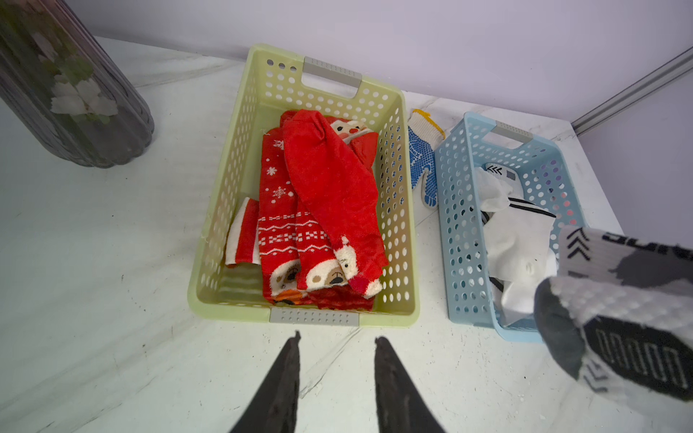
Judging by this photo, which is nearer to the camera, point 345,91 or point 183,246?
point 183,246

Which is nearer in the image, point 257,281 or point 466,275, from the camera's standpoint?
point 257,281

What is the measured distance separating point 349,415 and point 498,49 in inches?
23.34

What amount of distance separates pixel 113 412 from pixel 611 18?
33.38 inches

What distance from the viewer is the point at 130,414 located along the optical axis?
0.217 metres

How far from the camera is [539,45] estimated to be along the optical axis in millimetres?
450

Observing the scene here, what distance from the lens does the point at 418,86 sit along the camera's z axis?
1.658 ft

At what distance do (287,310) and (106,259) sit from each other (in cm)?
20.4

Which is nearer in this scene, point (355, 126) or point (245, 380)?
point (245, 380)

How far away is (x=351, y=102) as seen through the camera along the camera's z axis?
359mm

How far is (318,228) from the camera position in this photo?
26.3cm

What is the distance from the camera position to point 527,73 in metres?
0.503

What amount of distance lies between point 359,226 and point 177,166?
0.235 metres

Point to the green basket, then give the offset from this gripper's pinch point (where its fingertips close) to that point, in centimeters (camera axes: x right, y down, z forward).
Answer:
(314, 316), offset (-2.3, 3.3, 11.5)

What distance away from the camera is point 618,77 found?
539 mm

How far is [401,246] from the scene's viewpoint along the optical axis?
281mm

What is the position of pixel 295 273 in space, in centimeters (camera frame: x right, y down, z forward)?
(-5.2, 6.4, 27.9)

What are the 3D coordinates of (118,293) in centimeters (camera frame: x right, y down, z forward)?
(-22.3, 7.5, 24.3)
